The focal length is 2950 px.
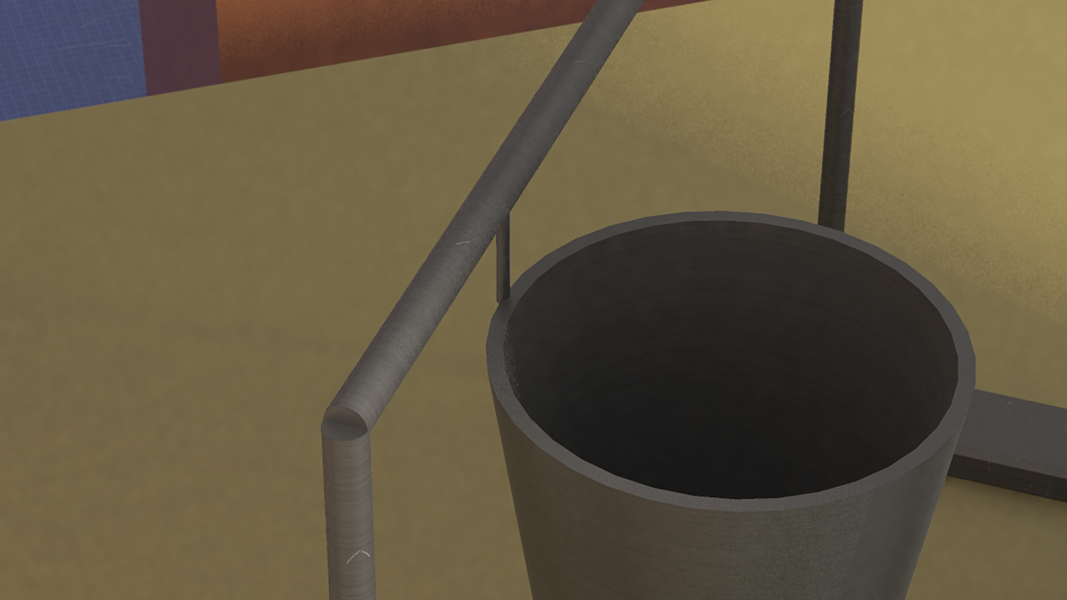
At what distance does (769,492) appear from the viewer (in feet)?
1.843

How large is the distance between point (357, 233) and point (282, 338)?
0.058 metres

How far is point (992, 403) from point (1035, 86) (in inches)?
7.49

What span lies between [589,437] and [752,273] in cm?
4.3

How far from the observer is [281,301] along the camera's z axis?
2.931 feet

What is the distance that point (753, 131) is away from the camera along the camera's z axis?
3.180 feet

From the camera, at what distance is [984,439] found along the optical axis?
823 millimetres

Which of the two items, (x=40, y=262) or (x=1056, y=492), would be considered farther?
(x=40, y=262)

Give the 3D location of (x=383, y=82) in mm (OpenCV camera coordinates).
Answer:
(-51, -73, 992)

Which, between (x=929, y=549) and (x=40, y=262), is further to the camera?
(x=40, y=262)

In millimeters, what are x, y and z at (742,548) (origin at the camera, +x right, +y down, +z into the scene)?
(34, 40, 480)

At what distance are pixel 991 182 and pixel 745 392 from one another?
41.0 centimetres

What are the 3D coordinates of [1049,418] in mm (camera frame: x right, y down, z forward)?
(145, 33, 830)

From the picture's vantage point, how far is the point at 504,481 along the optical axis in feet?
2.710

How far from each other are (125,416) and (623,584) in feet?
1.243

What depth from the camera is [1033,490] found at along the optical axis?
2.687ft

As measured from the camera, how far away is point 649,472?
56.0 cm

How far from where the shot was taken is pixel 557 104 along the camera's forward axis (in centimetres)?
51.8

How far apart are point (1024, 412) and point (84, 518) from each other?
264 millimetres

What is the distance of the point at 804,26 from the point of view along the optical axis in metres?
1.022

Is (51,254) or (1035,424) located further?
(51,254)
